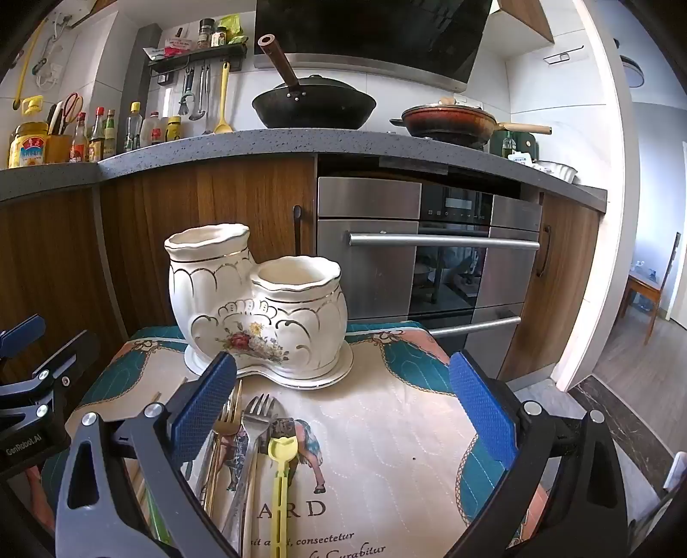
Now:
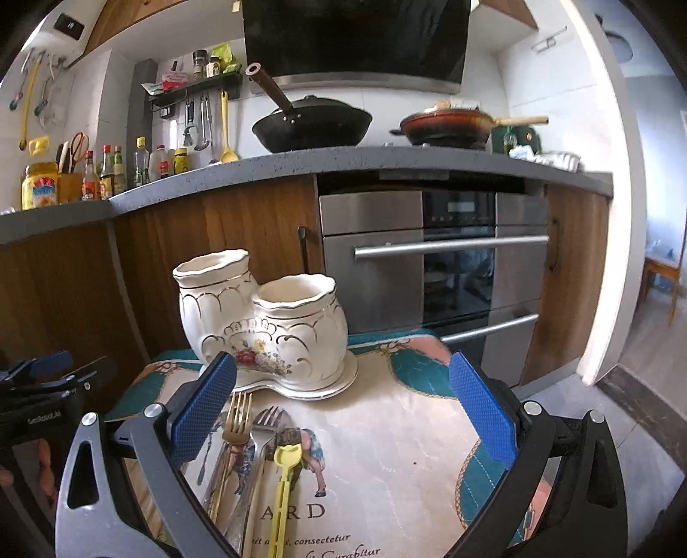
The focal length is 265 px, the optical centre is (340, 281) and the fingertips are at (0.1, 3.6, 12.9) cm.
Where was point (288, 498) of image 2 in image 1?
[286, 496]
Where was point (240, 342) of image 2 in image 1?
[234, 324]
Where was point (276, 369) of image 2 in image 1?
[271, 355]
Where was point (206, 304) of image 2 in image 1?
[200, 281]
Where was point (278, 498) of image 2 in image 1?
[276, 495]
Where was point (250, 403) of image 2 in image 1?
[239, 389]
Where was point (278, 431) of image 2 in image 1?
[270, 422]
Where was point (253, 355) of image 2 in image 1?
[247, 339]
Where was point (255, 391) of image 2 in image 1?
[245, 377]
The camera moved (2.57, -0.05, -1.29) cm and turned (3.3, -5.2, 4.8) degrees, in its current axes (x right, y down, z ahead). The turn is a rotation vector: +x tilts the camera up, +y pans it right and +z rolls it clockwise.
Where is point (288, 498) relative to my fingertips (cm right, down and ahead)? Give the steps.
Same point in image 1: (286, 496)
Lens distortion: too large to triangulate
Depth by eye ≈ 14.3 cm
Right of the camera ≈ -3.8 cm
Down from the camera ≈ 16.0 cm
Offset = (right, down, depth) - fingertips = (-3.8, 16.0, 14.3) - (0.1, 3.6, 12.9) = (-3.9, 12.4, 1.4) cm
Between the fingers? no
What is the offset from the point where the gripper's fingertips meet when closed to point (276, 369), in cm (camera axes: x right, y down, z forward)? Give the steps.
Same point in image 1: (271, 355)
Lens distortion: small
With the camera's turn undone = (271, 355) rotated by (-3.3, 5.2, -4.8) degrees = (302, 375)
Disparity in x = 302 - 276 = 26 px
Pixels from centre = 302 - 340 = -38 px
Depth = (focal length · move right - pixels from centre · move ahead) / disparity = (265 · 2.57 - (-38) · (-1.29)) / 26 = (681.05 - 49.02) / 26 = 632.03 / 26 = 24.3 cm
Right of the camera ≈ -6.2 cm
Down from the camera ≈ 8.6 cm
Offset = (right, down, depth) - fingertips = (-6.2, 8.6, 24.3) - (0.1, 3.6, 12.9) = (-6.3, 5.0, 11.4) cm
Between the fingers? no
